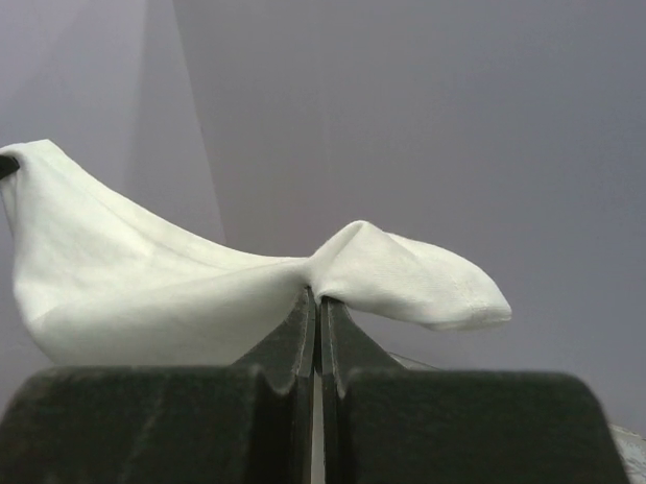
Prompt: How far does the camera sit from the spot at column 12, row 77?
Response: 71.9 centimetres.

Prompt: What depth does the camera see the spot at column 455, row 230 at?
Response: I'd estimate 78.4 centimetres.

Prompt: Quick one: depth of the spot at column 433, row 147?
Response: 74.4 centimetres, roughly.

